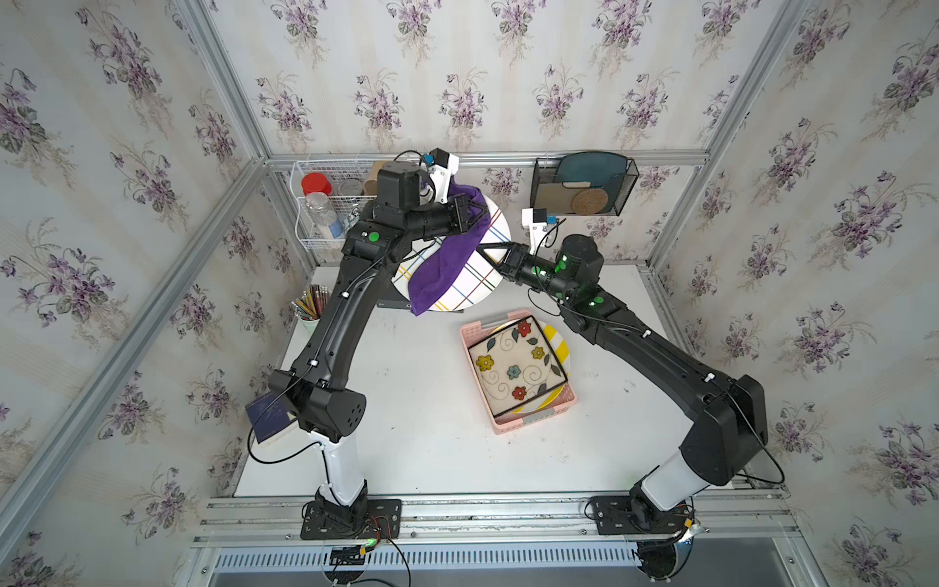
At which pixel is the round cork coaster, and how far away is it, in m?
(586, 201), 0.990 m
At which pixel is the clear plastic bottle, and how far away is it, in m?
(317, 202), 0.865 m
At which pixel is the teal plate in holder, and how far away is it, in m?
(601, 169), 0.941 m
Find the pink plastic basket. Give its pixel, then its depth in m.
(479, 328), 0.985 m
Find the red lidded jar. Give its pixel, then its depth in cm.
(311, 182), 92.2 cm
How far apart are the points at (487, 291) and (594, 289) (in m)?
0.192
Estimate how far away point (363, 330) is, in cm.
50.9
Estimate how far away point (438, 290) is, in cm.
67.6
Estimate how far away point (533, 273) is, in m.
0.636
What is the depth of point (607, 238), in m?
1.212
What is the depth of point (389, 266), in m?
0.509
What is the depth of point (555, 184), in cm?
95.4
